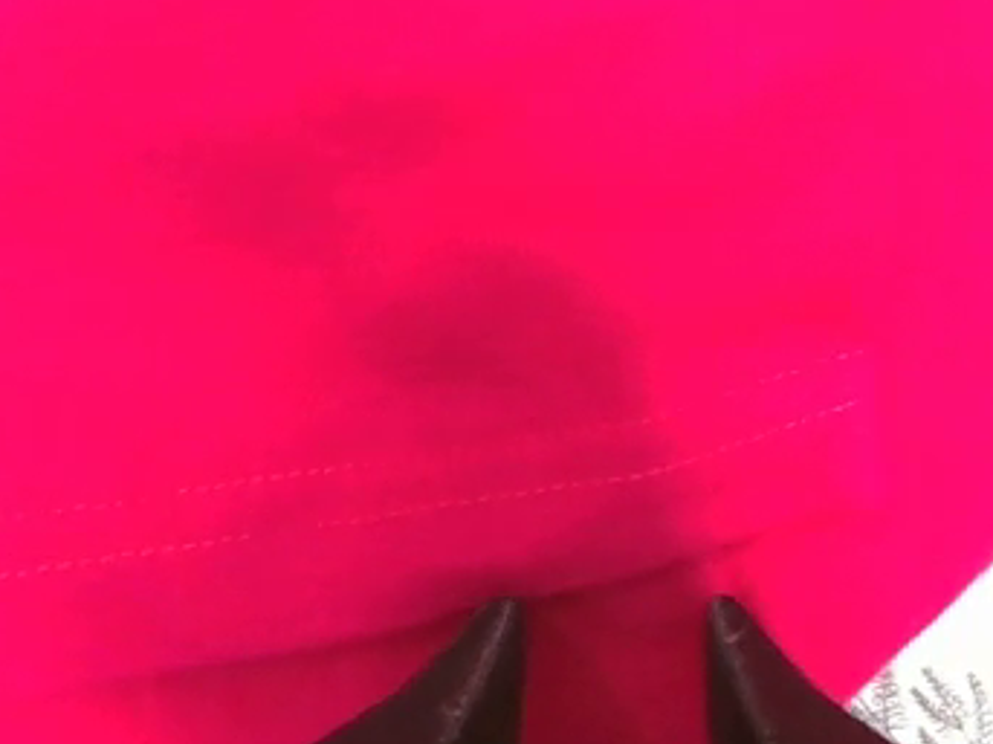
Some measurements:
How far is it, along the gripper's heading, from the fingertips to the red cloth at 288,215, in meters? Approx. 0.030 meters
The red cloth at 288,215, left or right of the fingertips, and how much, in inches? Left 1.5 inches
